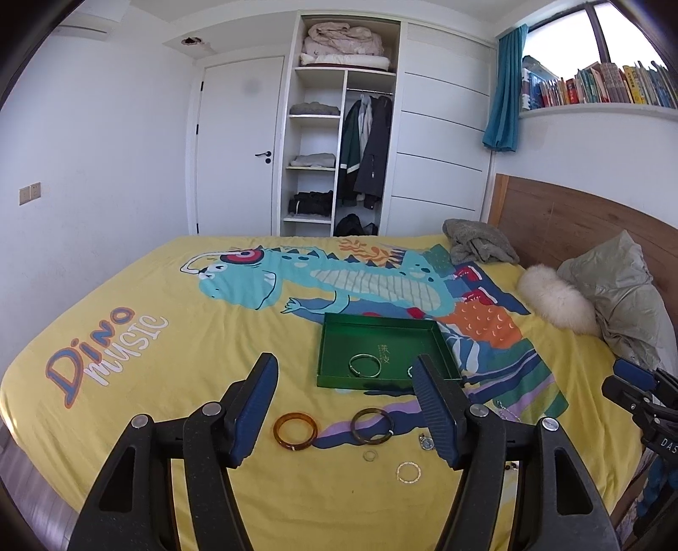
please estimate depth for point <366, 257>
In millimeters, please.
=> About 1150 millimeters from the camera.
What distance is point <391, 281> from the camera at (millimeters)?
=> Depth: 933 millimeters.
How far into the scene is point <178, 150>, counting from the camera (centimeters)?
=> It's about 184.4 centimeters away.
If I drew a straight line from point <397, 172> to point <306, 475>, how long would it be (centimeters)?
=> ~168.6 centimeters
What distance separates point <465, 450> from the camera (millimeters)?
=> The depth is 66 millimeters.
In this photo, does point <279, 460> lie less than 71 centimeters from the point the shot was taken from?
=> yep
